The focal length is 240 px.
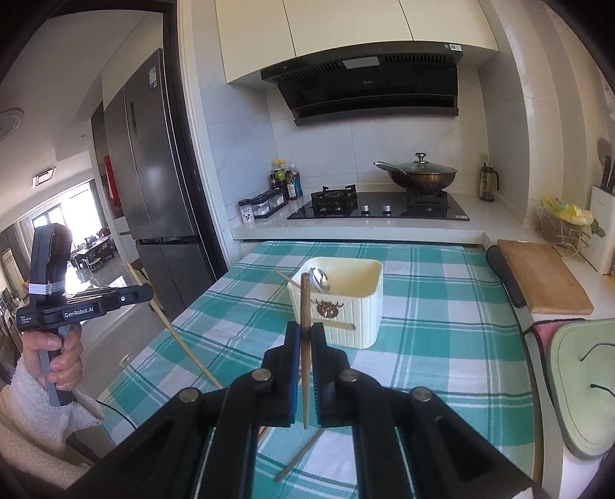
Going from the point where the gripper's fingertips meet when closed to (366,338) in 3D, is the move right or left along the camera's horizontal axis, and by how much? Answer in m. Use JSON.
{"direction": "right", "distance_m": 0.113}

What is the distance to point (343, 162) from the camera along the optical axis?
1243mm

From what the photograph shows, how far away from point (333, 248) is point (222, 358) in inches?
20.49

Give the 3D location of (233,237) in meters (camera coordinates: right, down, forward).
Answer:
(-0.324, -0.132, 1.049)

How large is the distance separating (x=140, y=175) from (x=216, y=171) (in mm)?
586

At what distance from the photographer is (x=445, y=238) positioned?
2.259 ft

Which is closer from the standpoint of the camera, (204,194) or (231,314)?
(231,314)

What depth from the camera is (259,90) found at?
1.100 meters

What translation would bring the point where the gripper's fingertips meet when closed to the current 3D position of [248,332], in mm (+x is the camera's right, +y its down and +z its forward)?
(-125, 115, 384)

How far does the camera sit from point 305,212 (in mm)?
1042

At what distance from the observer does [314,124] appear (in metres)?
1.183

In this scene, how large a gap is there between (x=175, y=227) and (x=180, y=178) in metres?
0.298

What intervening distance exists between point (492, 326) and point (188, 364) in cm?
65.9

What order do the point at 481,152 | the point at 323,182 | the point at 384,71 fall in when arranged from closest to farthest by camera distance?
the point at 384,71
the point at 481,152
the point at 323,182

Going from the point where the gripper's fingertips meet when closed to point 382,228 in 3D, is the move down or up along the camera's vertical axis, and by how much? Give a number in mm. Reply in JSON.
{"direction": "up", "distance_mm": 162}

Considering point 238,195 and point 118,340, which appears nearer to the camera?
point 238,195

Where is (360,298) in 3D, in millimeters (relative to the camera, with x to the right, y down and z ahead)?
(89, 51, 359)

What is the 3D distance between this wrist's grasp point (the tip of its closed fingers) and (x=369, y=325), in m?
0.291

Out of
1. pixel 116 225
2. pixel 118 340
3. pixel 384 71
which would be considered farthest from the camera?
pixel 116 225

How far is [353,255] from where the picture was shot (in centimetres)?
74.6

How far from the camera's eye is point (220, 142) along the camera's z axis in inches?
35.71

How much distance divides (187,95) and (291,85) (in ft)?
1.691

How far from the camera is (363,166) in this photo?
121.5 cm

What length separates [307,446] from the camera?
0.267 metres

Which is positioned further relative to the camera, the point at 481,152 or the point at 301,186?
the point at 301,186

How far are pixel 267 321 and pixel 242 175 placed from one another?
0.818m

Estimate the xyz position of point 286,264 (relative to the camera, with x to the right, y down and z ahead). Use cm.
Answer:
(-5.4, -0.3, 76.8)
